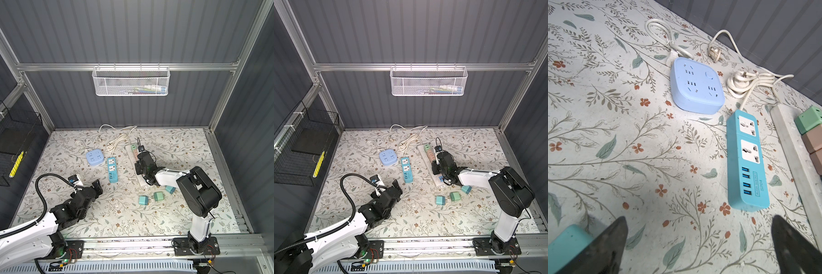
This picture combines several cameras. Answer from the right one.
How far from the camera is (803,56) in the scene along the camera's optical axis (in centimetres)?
44.6

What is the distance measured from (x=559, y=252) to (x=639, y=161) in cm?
10.5

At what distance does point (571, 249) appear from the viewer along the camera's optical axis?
132mm

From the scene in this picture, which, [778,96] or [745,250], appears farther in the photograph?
[778,96]

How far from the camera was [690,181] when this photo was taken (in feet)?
0.715

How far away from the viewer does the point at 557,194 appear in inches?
6.67

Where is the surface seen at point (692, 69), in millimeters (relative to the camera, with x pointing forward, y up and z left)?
(285, 117, -15)

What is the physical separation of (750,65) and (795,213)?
1.272 ft

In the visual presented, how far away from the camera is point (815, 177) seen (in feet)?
0.851

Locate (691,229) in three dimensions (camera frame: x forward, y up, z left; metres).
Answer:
(0.189, -0.106, -0.009)

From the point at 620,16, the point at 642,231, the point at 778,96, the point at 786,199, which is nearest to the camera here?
the point at 642,231

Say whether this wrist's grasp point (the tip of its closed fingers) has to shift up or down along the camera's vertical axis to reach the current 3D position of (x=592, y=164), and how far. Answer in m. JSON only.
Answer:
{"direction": "up", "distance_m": 0.021}

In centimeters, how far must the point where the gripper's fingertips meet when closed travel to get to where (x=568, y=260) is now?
11.1

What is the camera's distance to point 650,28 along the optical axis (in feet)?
1.185

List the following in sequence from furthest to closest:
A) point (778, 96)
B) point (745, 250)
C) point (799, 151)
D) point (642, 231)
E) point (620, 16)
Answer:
1. point (778, 96)
2. point (620, 16)
3. point (799, 151)
4. point (745, 250)
5. point (642, 231)

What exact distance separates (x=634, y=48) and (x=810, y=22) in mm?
464

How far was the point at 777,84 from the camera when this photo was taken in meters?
0.450

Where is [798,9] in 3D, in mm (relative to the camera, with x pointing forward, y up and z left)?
(380, 315, -302)

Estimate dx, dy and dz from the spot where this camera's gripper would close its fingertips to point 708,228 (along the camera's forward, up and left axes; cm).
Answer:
(10.1, -5.8, -2.3)

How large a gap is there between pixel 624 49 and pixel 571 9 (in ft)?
0.390

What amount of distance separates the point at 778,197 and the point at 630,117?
27.2cm

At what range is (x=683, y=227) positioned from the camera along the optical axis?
187 mm

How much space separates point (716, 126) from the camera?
285mm

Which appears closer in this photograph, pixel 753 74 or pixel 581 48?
pixel 581 48

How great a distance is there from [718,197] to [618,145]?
153 mm

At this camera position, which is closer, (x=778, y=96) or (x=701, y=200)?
(x=701, y=200)

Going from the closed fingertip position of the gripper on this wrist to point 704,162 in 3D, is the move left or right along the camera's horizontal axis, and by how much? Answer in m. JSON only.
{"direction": "right", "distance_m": 0.024}
